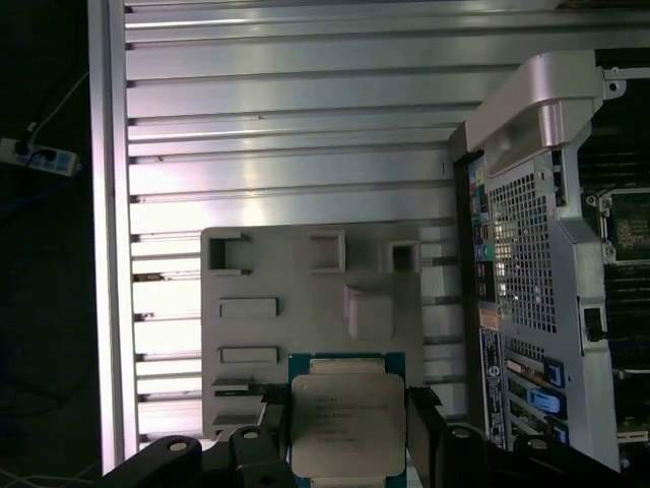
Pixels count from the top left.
**Could you estimate how far the ribbed aluminium table seen at <306, 102> is from the camera in mm? Return JSON.**
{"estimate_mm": 412}

**Could you estimate how far point <522, 35> is from the camera in mm? Return JSON.**
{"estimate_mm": 418}

**Could you estimate how far point <238, 419> is from the camera in mm? Return JSON.**
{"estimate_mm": 386}

**Could you estimate how far point <437, 470> is from the camera in mm? Return JSON.**
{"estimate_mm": 106}

**Could you estimate how far point <488, 141> is from the camera in mm? Return JSON.**
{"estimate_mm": 330}

**Could you estimate how far point <329, 202> is from the camera in mm? Return JSON.**
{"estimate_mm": 407}

**distance from camera to point <35, 242> in mm? Return JSON.**
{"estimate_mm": 1194}

**depth from camera for point <240, 392>
Report lengths in mm. Return JSON.**
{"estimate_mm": 373}

